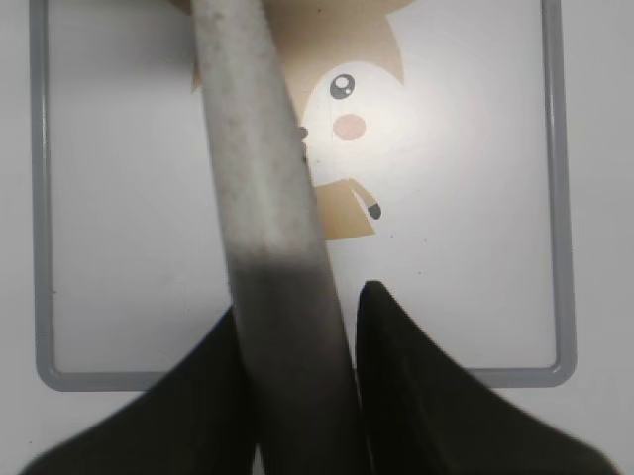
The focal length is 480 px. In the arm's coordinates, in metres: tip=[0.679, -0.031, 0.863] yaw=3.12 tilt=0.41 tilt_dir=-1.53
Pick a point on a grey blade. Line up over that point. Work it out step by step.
Grey blade: at (266, 218)
Spot straight below the gripper: (314, 321)
Gap right in the image ≈ -0.008 m
Gap up in the image ≈ 0.026 m
Image right, in the arm's axes = (cos(yaw), sin(yaw)) = (cos(3.12), sin(3.12)) = (-1.000, 0.022)
Image up, in the arm's axes = (-sin(yaw), cos(yaw)) = (-0.022, -1.000)
Move = gap right · image right + gap up · image up = -0.008 · (-1.000, 0.022) + 0.026 · (-0.022, -1.000) = (0.007, -0.026) m
New position = tip + move = (0.679, -0.031) + (0.007, -0.026) = (0.686, -0.057) m
Distance to move = √(0.007² + (-0.026)²) = 0.027 m
Lined up to begin with (within 0.02 m)? 0.027 ≥ 0.02, so no
